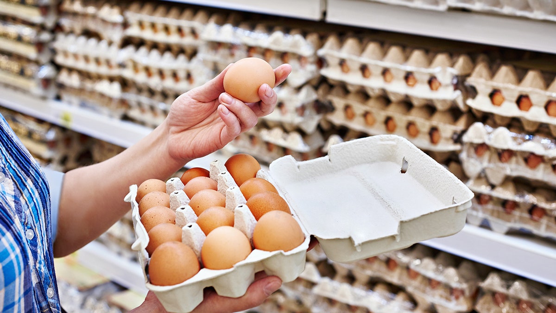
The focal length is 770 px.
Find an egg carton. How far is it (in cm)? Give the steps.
Pixel: (398, 71)
Edges: (317, 53), (464, 89)
Span in the image = sqrt((464 - 317)^2 + (89 - 53)^2) = 151 px
True span: about 20.4 cm
Depth = focal length * true span / span in the image = 770 * 20.4 / 151 = 104.0 cm
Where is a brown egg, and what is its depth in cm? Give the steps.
Pixel: (172, 264)
Edges: (148, 273), (196, 255)
Span in the image = sqrt((196 - 148)^2 + (273 - 255)^2) = 51 px
True span: about 4.3 cm
Depth = focal length * true span / span in the image = 770 * 4.3 / 51 = 64.9 cm
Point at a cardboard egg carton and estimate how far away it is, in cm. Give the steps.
Pixel: (303, 202)
Edges: (139, 258), (462, 182)
Span in the image = sqrt((462 - 139)^2 + (258 - 182)^2) = 332 px
True span: about 31.8 cm
Depth = focal length * true span / span in the image = 770 * 31.8 / 332 = 73.8 cm
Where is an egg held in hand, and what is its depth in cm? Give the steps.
Pixel: (248, 78)
Edges: (224, 89), (272, 67)
Span in the image = sqrt((272 - 224)^2 + (89 - 67)^2) = 53 px
True span: about 5.5 cm
Depth = focal length * true span / span in the image = 770 * 5.5 / 53 = 79.9 cm
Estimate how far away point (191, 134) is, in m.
0.832
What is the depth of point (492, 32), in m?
0.931
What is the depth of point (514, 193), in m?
1.007
